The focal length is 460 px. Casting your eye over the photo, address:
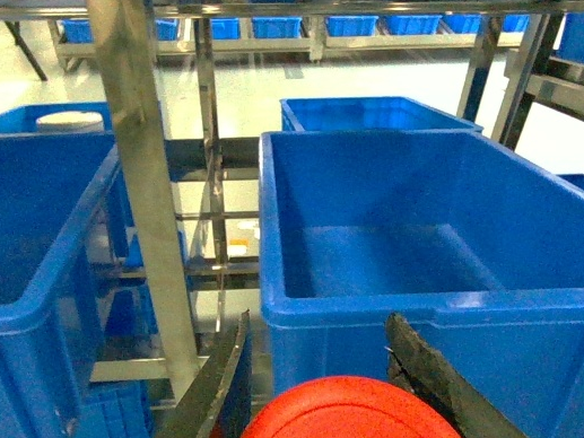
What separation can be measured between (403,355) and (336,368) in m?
0.281

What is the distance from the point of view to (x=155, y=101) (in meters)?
0.349

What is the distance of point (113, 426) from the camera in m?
0.799

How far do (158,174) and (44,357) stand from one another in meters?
0.173

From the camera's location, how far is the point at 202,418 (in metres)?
0.064

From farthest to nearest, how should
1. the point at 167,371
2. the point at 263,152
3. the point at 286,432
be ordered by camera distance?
1. the point at 263,152
2. the point at 167,371
3. the point at 286,432

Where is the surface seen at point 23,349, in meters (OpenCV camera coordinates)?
(-0.202, 0.098, 0.330)

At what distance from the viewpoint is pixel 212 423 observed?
6.3cm

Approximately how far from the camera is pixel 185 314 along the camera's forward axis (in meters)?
0.472

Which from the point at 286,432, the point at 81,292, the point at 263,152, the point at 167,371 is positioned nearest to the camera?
the point at 286,432

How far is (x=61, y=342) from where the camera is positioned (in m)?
0.375

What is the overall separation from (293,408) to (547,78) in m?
1.158

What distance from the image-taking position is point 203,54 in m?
1.027

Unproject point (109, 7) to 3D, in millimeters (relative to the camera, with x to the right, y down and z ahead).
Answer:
(-124, -143, 310)

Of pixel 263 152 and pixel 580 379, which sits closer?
pixel 580 379

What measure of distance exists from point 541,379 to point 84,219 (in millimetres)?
430

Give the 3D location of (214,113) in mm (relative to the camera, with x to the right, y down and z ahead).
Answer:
(-186, -250, 1090)

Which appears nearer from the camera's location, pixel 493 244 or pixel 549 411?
pixel 549 411

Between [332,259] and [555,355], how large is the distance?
0.395 m

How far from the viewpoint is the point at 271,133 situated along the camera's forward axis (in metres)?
0.743

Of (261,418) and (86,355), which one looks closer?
(261,418)

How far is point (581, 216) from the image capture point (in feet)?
1.627

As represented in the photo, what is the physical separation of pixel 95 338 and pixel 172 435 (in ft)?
1.570
